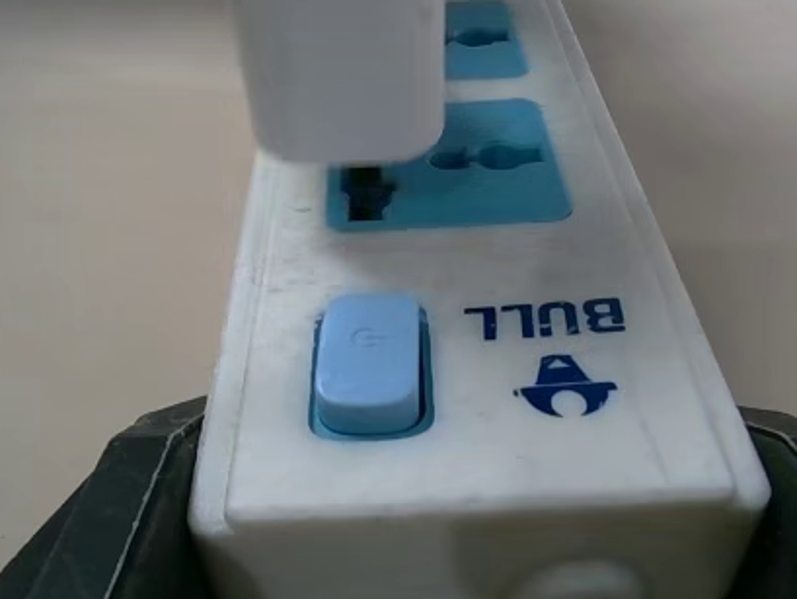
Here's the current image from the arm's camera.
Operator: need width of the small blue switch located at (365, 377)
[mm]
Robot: 11 mm
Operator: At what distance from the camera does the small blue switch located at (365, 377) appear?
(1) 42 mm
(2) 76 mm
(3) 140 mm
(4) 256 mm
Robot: 2
